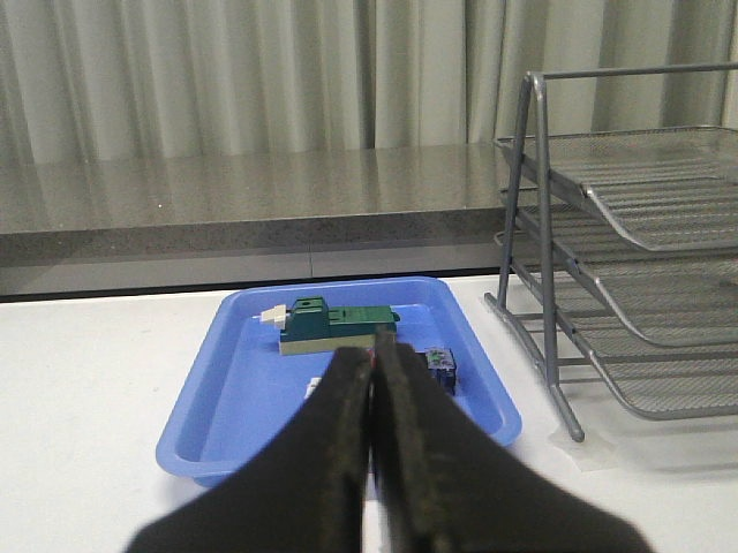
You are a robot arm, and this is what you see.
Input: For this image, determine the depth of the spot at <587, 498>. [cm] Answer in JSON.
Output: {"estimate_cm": 38.0}
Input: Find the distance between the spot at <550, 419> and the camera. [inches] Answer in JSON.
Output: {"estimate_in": 18.3}
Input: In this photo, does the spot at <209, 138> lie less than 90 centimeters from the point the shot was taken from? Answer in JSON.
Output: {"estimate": false}
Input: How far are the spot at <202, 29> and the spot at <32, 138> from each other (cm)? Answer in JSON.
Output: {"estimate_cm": 43.9}
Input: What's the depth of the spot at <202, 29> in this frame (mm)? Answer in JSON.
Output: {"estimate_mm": 1217}
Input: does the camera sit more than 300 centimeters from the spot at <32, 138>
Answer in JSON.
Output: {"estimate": false}
